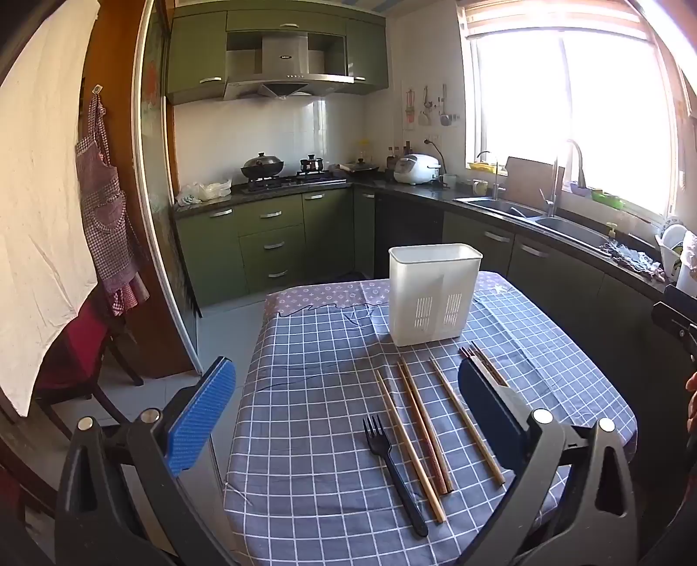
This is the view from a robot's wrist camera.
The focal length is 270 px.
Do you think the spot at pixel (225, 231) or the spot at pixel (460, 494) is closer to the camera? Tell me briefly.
Looks like the spot at pixel (460, 494).

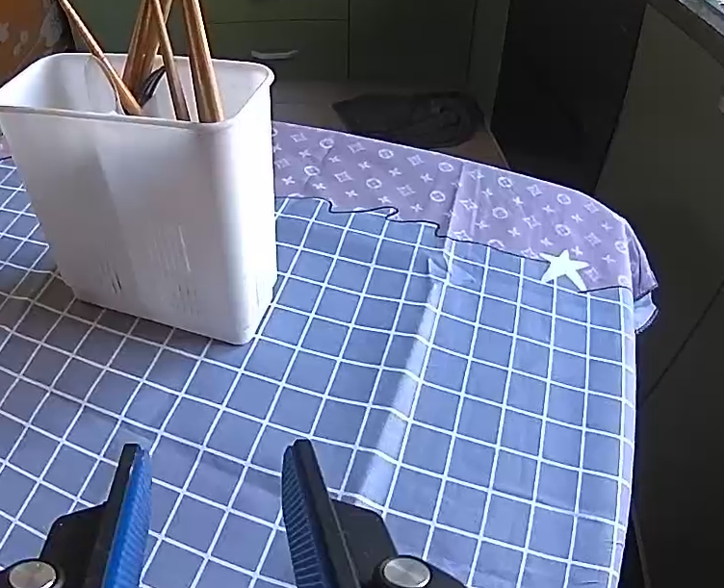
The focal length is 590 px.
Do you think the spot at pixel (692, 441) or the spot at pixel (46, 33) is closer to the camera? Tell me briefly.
Looks like the spot at pixel (692, 441).

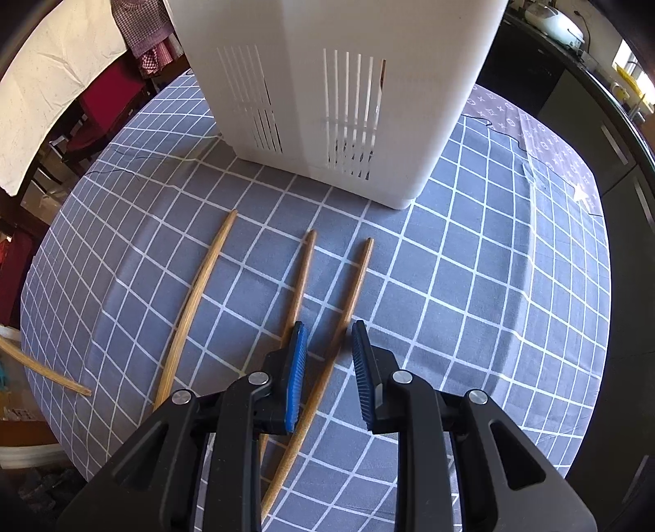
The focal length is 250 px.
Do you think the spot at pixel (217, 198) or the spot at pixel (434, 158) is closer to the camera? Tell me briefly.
Looks like the spot at pixel (434, 158).

